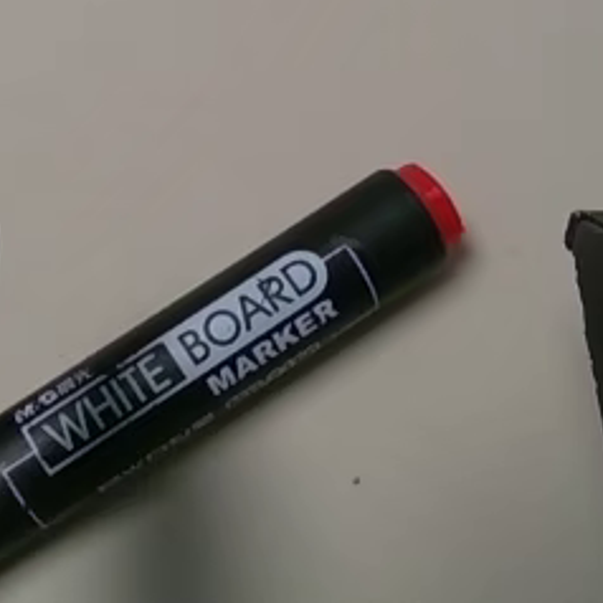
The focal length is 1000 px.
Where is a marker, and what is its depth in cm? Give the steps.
Pixel: (244, 330)
Edges: (149, 321), (214, 421)
Apparent size = sqrt((214 - 149)^2 + (421 - 321)^2) = 119 px
Actual size: about 1.8 cm
Depth = focal length * actual size / apparent size = 1000 * 1.8 / 119 = 15.1 cm
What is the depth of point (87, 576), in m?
0.151
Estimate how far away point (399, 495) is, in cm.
15.1
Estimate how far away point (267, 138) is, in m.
0.177
